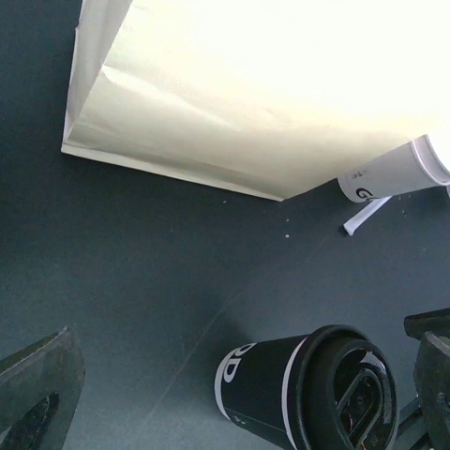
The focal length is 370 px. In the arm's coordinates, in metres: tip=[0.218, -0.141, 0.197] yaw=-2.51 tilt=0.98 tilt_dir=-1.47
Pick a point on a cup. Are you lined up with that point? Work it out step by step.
Cup: pixel (318, 389)
Where the gripper would land if lowered vertically: (74, 357)
Offset right in the picture ≈ 0.104 m
Offset up in the picture ≈ -0.015 m
Picture right, in the arm's axes = (cos(yaw), sin(yaw)) = (cos(-2.51), sin(-2.51)) = (-0.807, -0.590)
Picture up, in the arm's axes = (-sin(yaw), cos(yaw)) = (0.590, -0.807)
Move = offset right · picture right + offset up · picture up = 0.104 · (-0.807, -0.590) + (-0.015) · (0.590, -0.807) = (-0.093, -0.049) m
Target = tip + move = (0.218, -0.141) + (-0.093, -0.049) = (0.125, -0.190) m
Distance to move = √((-0.093)² + (-0.049)²) = 0.105 m
Lined up (within 0.02 m)? 0.105 ≥ 0.02, so no
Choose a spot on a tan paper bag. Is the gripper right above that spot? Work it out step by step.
Tan paper bag: pixel (258, 97)
Where the gripper would land if lowered vertically: (74, 357)
Offset right in the picture ≈ 0.043 m
Offset up in the picture ≈ 0.136 m
Picture right, in the arm's axes = (cos(yaw), sin(yaw)) = (cos(-2.51), sin(-2.51)) = (-0.807, -0.590)
Picture up, in the arm's axes = (-sin(yaw), cos(yaw)) = (0.590, -0.807)
Move = offset right · picture right + offset up · picture up = 0.043 · (-0.807, -0.590) + 0.136 · (0.590, -0.807) = (0.046, -0.135) m
Target = tip + move = (0.218, -0.141) + (0.046, -0.135) = (0.264, -0.276) m
Distance to move = √(0.046² + (-0.135)²) = 0.143 m
Lined up (within 0.02 m)? 0.143 ≥ 0.02, so no
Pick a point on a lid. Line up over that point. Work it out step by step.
Lid: pixel (447, 141)
Where the gripper would land if lowered vertically: (74, 357)
Offset right in the picture ≈ 0.295 m
Offset up in the picture ≈ 0.214 m
Picture right, in the arm's axes = (cos(yaw), sin(yaw)) = (cos(-2.51), sin(-2.51)) = (-0.807, -0.590)
Picture up, in the arm's axes = (-sin(yaw), cos(yaw)) = (0.590, -0.807)
Move = offset right · picture right + offset up · picture up = 0.295 · (-0.807, -0.590) + 0.214 · (0.590, -0.807) = (-0.112, -0.347) m
Target = tip + move = (0.218, -0.141) + (-0.112, -0.347) = (0.106, -0.488) m
Distance to move = √((-0.112)² + (-0.347)²) = 0.365 m
Lined up already (within 0.02 m)? 0.365 ≥ 0.02, so no
